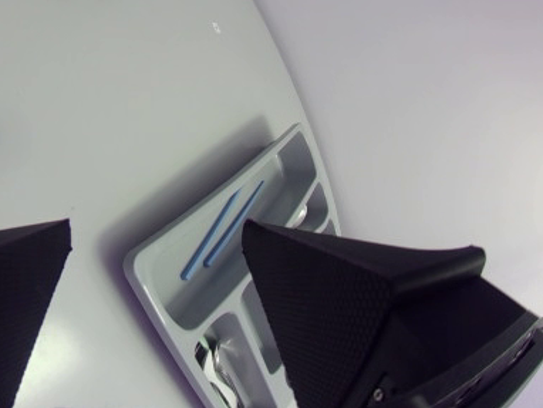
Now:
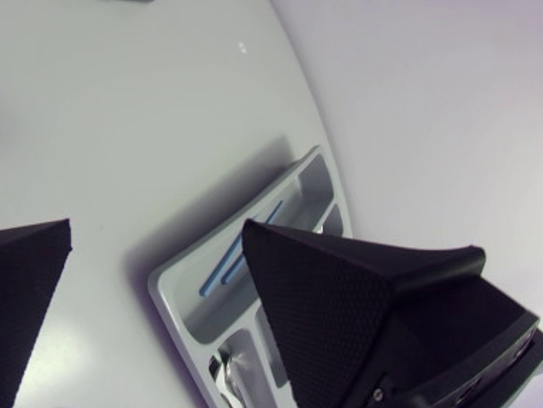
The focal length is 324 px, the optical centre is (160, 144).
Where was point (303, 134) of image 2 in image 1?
[281, 112]
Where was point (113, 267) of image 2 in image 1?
[87, 251]
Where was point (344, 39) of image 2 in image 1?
[320, 18]
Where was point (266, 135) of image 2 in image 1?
[243, 116]
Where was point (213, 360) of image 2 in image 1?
[200, 347]
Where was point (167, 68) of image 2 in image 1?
[136, 47]
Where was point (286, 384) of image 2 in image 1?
[279, 370]
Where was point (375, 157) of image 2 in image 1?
[357, 135]
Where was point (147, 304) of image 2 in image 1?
[124, 289]
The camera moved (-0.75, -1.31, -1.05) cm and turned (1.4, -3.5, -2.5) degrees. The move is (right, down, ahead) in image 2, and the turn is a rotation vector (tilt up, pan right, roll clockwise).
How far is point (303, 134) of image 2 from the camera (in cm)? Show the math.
Same point in image 1: (281, 112)
Lens distortion: too large to triangulate
Depth by eye ≈ 56.5 cm
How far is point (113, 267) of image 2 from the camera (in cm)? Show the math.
Same point in image 1: (87, 251)
Lens distortion: too large to triangulate
Depth by eye ≈ 23.4 cm
